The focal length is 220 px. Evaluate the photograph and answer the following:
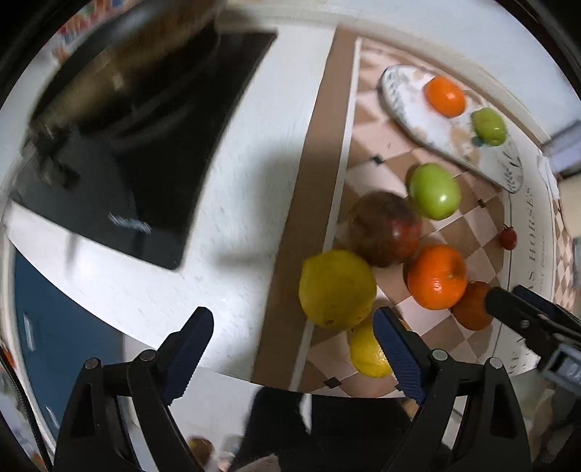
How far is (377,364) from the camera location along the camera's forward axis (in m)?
0.153

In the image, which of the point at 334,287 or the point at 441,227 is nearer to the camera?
the point at 334,287

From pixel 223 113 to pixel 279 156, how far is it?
0.093m

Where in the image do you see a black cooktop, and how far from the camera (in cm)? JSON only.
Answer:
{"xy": [152, 145], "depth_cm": 21.3}

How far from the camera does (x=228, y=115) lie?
221mm

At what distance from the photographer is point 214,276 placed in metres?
0.204

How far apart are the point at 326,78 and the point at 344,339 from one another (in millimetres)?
315

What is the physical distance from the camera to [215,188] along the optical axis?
21.4 centimetres

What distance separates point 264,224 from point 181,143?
0.141m

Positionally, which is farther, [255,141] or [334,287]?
[255,141]

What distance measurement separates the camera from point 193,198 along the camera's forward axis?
20.8cm

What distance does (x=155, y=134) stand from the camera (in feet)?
0.701

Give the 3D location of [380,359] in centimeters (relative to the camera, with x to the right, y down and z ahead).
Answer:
(7.1, 9.1, 15.3)

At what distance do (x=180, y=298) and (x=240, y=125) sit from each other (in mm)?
198

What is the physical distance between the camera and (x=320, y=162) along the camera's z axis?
217mm

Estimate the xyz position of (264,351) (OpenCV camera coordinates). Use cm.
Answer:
(-2.7, 10.0, 19.6)

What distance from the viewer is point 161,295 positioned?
20.1 cm
